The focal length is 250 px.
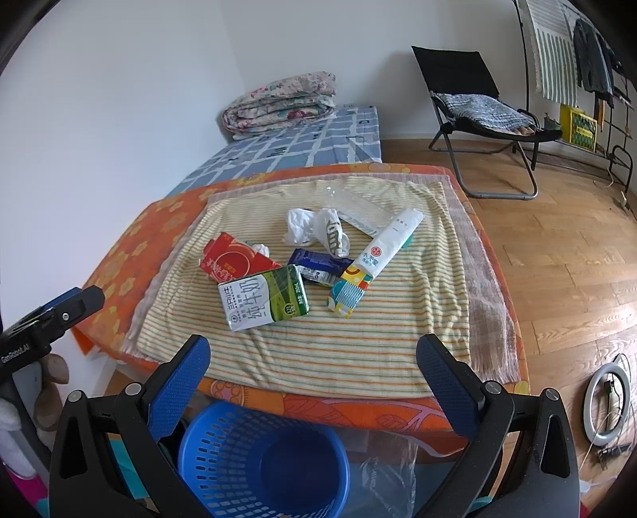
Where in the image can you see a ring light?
(609,403)

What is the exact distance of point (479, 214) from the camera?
0.856 m

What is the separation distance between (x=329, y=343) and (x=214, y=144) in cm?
149.7

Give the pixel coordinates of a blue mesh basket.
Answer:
(263, 462)

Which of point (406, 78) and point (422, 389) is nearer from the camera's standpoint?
point (422, 389)

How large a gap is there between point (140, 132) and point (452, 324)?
1.306m

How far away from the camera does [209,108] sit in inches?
48.42

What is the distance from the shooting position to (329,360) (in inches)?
10.91

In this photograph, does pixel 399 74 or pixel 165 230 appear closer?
pixel 165 230

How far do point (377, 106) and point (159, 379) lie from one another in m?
1.950

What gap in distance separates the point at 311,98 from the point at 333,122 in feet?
0.698

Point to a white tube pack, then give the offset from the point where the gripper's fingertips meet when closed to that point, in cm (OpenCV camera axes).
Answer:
(378,259), offset (8.7, -4.4, 19.4)

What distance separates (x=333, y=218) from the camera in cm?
34.4

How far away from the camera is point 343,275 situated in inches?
12.93

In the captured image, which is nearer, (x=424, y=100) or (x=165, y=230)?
(x=165, y=230)

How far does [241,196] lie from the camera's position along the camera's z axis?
0.619m

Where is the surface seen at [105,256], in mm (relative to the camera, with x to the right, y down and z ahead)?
(-806, -35, 695)

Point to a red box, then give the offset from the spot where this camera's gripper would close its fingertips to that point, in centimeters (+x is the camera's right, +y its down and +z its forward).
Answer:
[235,259], offset (-12.1, -4.5, 23.4)

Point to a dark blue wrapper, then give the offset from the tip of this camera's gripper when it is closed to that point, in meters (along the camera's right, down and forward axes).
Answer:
[317, 267], offset (0.004, -0.033, 0.230)

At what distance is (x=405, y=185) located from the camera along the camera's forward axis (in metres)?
0.499

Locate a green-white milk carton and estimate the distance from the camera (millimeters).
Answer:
[265,299], 291 millimeters

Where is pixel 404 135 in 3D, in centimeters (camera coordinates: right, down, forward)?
(70.1, -100.3, 161.6)

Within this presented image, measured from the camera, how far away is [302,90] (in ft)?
3.713
